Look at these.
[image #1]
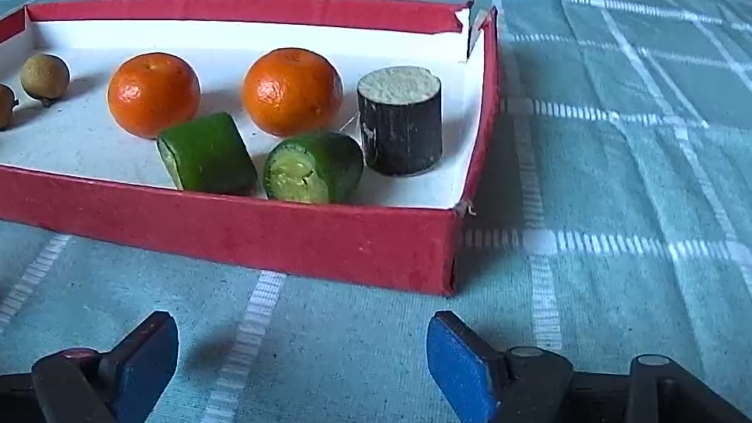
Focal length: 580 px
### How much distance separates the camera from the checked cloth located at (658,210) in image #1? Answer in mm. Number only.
208

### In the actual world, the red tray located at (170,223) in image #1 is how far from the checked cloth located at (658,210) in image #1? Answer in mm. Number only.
191

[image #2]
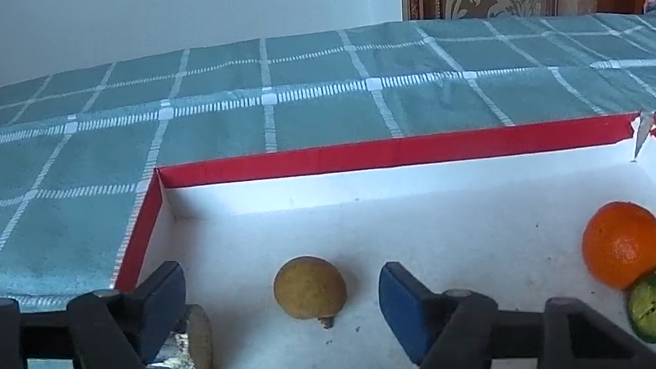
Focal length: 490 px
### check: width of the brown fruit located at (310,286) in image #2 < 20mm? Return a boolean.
False

